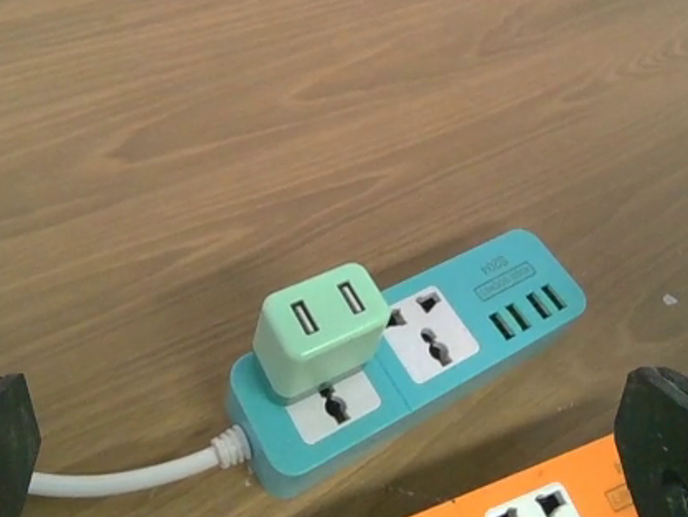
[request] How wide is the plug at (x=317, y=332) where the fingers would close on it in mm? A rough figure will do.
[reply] The plug at (x=317, y=332): about 47 millimetres.
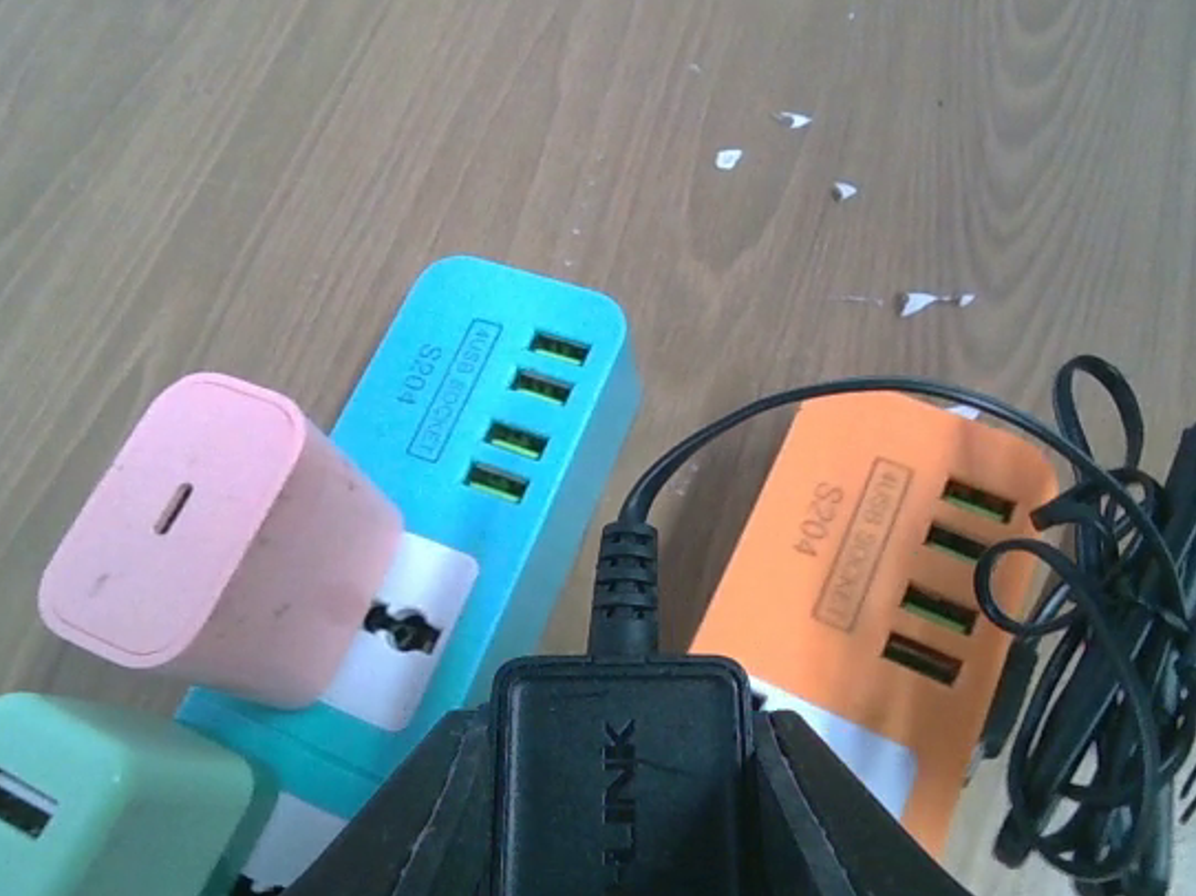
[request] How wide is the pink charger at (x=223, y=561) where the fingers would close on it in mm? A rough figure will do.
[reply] The pink charger at (x=223, y=561): about 48 millimetres.
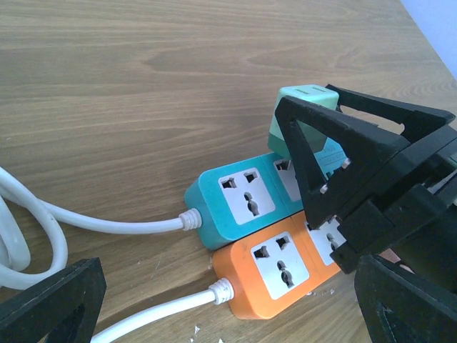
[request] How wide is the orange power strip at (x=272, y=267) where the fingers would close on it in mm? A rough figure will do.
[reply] The orange power strip at (x=272, y=267): about 61 millimetres.
